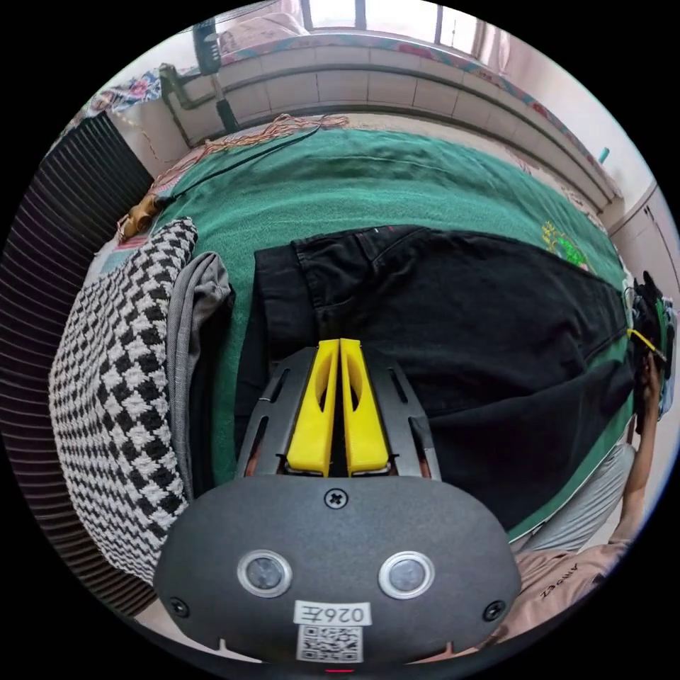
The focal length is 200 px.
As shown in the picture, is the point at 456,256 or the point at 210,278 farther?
the point at 456,256

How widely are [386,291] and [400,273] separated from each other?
0.033 m

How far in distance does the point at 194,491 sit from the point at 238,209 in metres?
0.462

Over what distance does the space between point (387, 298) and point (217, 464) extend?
309 millimetres

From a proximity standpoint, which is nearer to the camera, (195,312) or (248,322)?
(195,312)

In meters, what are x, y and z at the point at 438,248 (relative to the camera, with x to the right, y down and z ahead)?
(0.142, -0.142, 0.252)

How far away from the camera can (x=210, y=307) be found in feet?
0.613

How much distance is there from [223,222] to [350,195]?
0.242 m

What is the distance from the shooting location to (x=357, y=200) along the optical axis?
11.58 inches

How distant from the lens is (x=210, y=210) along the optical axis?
0.305 m

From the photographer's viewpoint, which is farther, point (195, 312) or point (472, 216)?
point (472, 216)

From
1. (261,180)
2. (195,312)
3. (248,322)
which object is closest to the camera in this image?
(195,312)

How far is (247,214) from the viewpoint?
0.295 meters

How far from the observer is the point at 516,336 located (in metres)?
0.228

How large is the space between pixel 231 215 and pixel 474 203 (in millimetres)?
493

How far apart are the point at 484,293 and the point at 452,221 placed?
5.88 inches

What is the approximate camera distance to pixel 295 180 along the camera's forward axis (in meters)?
0.315

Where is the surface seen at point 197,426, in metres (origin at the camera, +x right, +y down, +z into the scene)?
(-0.166, 0.093, 0.183)

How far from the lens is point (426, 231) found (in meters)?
0.248

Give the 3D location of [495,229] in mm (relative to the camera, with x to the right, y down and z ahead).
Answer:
(298, -225, 278)

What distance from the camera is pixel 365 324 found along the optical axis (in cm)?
23.2

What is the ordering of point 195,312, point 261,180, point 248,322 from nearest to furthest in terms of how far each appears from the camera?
point 195,312
point 248,322
point 261,180

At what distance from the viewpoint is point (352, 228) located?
0.910 feet
